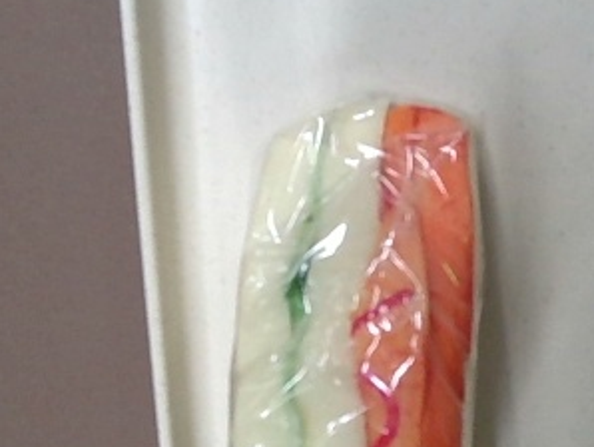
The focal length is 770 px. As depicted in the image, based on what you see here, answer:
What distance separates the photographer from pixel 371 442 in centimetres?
13.1

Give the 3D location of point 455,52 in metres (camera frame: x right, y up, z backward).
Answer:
(0.034, 0.036, -0.161)

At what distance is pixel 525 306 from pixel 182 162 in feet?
0.282

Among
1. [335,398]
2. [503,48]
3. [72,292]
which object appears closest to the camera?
[335,398]

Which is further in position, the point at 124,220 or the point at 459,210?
the point at 124,220

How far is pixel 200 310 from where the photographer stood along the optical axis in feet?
0.635

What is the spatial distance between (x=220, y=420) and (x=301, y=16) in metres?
0.102

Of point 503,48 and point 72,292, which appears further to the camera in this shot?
point 72,292

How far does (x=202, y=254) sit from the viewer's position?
19.0cm

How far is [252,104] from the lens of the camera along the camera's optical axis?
0.176 m

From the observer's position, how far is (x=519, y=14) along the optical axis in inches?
6.10

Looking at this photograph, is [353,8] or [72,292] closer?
[353,8]

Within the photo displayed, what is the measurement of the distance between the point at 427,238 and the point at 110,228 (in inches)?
3.45

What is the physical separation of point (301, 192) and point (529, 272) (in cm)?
5.4

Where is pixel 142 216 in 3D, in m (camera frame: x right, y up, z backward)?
(-0.036, 0.002, -0.189)

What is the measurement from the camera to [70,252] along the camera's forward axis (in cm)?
20.3

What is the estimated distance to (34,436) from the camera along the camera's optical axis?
22.1 cm

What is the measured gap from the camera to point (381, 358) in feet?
0.448

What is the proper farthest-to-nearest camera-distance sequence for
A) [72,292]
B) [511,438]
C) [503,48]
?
[72,292]
[511,438]
[503,48]

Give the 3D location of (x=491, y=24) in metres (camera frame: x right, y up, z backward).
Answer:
(0.040, 0.041, -0.157)

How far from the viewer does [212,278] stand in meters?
0.190

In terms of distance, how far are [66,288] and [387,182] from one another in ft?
0.319

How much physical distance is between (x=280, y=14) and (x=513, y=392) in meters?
0.101
